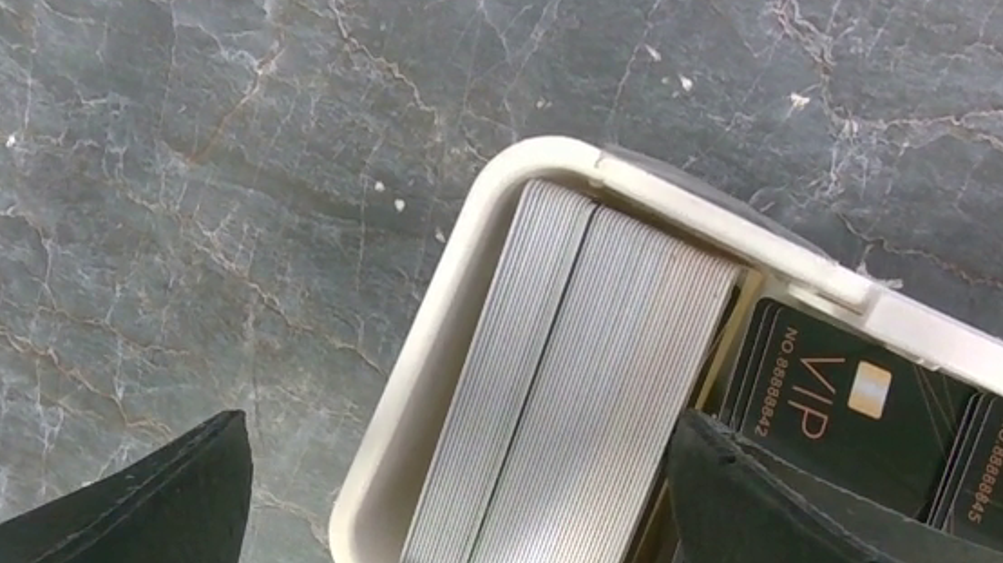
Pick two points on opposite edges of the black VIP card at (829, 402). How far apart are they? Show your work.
Physical size ≈ 4.3 cm
Edge pixels: (753, 368), (946, 455)
Size in pixels = sqrt((946 - 753)^2 + (455 - 368)^2) = 212 px
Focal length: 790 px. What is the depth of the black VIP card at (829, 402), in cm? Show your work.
Distance from the camera = focal length * physical size / size in pixels = 790 * 4.3 / 212 = 16.0 cm
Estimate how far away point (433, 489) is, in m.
0.156
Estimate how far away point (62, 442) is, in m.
0.242
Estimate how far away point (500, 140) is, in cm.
19.9
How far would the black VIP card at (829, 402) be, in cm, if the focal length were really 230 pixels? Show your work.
Distance from the camera = focal length * physical size / size in pixels = 230 * 4.3 / 212 = 4.7 cm
